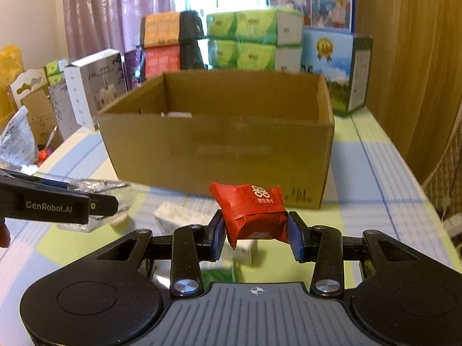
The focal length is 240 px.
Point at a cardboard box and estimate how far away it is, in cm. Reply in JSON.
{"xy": [218, 145], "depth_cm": 28.6}
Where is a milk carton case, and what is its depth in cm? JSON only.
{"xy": [337, 74], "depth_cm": 51.3}
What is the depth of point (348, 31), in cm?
49.0
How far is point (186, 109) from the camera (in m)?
0.503
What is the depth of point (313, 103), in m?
0.443
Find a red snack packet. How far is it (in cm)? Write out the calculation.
Position in the image: (254, 212)
Endpoints: (223, 215), (285, 209)
Apparent size = √((285 - 223)² + (215 - 209)²) = 62 px
Physical size ≈ 3.1 cm
Depth = focal length · physical size / apparent size = 240 · 3.1 / 62 = 12.0 cm
